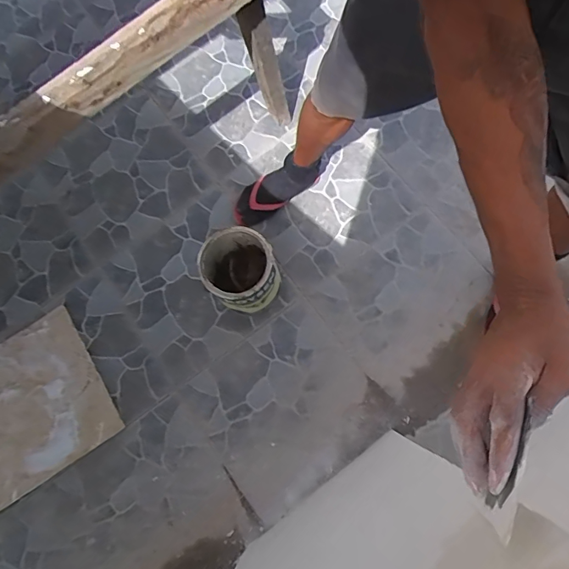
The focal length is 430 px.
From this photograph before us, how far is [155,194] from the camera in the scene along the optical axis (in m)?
1.156

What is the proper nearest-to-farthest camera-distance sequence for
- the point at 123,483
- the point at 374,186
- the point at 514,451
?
the point at 514,451, the point at 123,483, the point at 374,186

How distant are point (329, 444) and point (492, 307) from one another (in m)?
0.478

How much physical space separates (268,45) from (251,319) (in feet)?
2.062

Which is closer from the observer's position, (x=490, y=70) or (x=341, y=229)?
(x=490, y=70)

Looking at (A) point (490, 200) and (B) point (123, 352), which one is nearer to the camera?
(A) point (490, 200)

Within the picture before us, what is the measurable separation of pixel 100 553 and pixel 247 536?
0.329m

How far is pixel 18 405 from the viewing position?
1005 mm

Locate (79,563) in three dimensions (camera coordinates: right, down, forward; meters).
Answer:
(-0.451, 0.612, 0.946)

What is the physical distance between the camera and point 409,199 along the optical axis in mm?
1073

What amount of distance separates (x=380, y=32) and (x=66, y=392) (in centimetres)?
97.5

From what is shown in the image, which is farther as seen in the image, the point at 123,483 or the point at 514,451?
the point at 123,483

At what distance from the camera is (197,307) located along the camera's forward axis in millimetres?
1062

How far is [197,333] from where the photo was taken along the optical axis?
1049 millimetres

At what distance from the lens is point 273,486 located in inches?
37.63

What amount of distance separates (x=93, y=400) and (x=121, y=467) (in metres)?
0.167

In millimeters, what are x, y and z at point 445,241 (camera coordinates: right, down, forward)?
(382, -103, 1024)

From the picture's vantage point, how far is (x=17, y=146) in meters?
0.680

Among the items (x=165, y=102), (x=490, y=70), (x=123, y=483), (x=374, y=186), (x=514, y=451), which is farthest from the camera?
(x=165, y=102)

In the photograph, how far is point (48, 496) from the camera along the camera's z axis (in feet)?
3.197

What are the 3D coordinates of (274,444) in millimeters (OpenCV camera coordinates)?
(-22, 362, 978)

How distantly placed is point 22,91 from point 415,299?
3.999ft

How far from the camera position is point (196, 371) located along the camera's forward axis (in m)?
1.026
